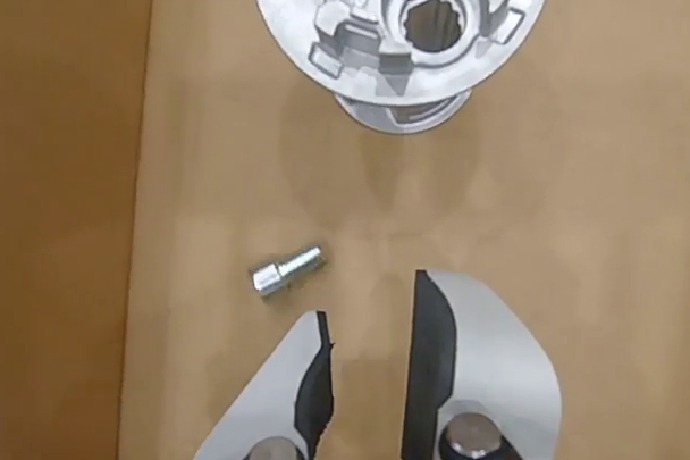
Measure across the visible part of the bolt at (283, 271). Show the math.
True size ≈ 2.3 cm
Endpoints: (253, 287), (323, 251)
Size in the image = √((323 - 253)² + (287 - 251)²) = 79 px
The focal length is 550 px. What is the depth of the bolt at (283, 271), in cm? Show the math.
Distance from the camera = focal length × true size / size in the image = 550 × 2.3 / 79 = 16.0 cm
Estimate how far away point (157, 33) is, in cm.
16.2
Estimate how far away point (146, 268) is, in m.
0.171
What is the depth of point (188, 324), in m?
0.173
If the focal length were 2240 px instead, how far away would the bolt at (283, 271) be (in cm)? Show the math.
Distance from the camera = focal length × true size / size in the image = 2240 × 2.3 / 79 = 65.2 cm
